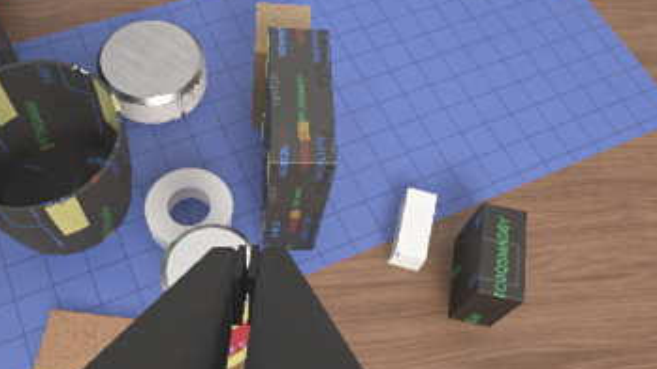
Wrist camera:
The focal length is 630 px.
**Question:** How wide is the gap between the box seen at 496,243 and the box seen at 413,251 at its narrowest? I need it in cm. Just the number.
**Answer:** 2.4

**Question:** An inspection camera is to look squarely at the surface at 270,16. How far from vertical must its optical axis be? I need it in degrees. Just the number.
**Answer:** 0

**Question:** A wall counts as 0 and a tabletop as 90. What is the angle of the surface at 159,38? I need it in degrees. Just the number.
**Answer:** 90

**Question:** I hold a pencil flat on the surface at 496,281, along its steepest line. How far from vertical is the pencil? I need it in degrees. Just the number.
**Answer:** 90

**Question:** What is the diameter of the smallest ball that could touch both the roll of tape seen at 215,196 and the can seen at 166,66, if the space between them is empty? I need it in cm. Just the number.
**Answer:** 5.3

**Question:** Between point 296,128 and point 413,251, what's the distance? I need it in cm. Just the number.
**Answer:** 14.8

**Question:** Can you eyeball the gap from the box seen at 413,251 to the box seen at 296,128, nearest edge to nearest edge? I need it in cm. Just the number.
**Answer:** 5.8

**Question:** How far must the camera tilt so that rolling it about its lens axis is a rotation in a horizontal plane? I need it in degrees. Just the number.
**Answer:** 28

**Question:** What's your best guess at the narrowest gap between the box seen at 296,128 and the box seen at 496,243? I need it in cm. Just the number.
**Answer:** 10.7

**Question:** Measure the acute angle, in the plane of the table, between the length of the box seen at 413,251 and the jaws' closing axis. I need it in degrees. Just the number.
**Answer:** 76

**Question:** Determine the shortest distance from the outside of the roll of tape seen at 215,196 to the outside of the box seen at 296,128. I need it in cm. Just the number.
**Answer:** 2.3

